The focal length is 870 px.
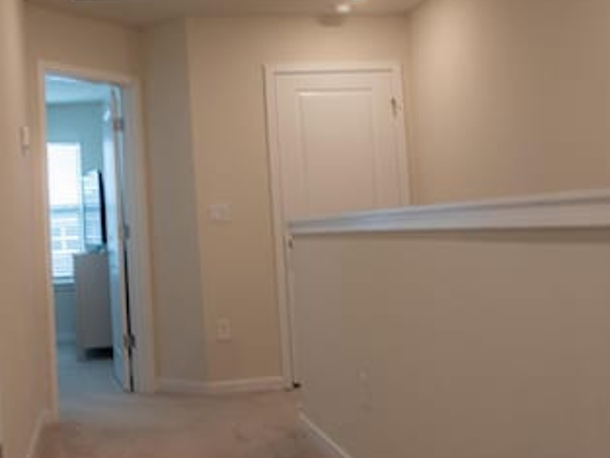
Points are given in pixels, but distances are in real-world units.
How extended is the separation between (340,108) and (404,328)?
283 cm

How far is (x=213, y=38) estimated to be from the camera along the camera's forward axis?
5181 millimetres

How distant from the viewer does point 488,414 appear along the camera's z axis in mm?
2261

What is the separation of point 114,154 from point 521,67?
2590 mm

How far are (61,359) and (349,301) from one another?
14.0 ft

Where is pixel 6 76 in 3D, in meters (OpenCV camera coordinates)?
(-1.21, -0.62, 3.41)

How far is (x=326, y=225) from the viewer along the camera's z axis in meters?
3.55

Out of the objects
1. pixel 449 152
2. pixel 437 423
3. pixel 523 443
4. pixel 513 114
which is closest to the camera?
pixel 523 443

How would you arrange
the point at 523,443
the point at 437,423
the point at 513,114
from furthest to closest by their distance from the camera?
the point at 513,114 > the point at 437,423 > the point at 523,443

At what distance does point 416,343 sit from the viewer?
8.89 ft

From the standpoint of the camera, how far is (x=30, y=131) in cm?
450

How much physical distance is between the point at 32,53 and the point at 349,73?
6.41ft

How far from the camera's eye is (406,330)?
2781 millimetres

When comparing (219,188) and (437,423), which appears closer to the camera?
(437,423)

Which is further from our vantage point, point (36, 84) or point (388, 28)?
point (388, 28)

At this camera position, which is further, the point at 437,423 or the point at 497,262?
the point at 437,423

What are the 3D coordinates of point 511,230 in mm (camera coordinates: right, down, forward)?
(473, 2, 2068)

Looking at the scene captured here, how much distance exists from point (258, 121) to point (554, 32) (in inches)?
77.8

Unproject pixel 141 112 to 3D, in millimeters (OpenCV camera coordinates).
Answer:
(-1013, -724, 5291)

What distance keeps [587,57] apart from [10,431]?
2.70 m

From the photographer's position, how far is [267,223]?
17.3 feet

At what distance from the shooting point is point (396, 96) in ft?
18.0

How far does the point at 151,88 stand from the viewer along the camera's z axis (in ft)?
17.3
